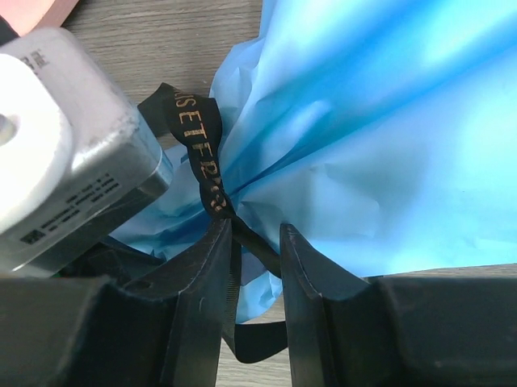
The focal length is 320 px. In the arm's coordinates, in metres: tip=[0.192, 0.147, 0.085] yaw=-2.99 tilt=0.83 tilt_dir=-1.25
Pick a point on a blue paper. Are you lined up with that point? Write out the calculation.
Blue paper: at (368, 112)
Where the gripper would land if lowered vertically: (254, 230)
Offset right in the image ≈ 0.052 m
Offset up in the image ≈ 0.056 m
Image right, in the arm's axes = (cos(yaw), sin(yaw)) = (cos(-2.99), sin(-2.99)) = (-0.989, -0.151)
Image up, in the arm's axes = (-sin(yaw), cos(yaw)) = (0.151, -0.989)
Move = offset right × image right + offset up × image up = 0.052 × (-0.989, -0.151) + 0.056 × (0.151, -0.989) = (-0.043, -0.063) m
Target = tip + move = (0.192, 0.147) + (-0.043, -0.063) = (0.149, 0.084) m
Distance to move = √((-0.043)² + (-0.063)²) = 0.076 m
Lined up (within 0.02 m)? 0.076 ≥ 0.02, so no
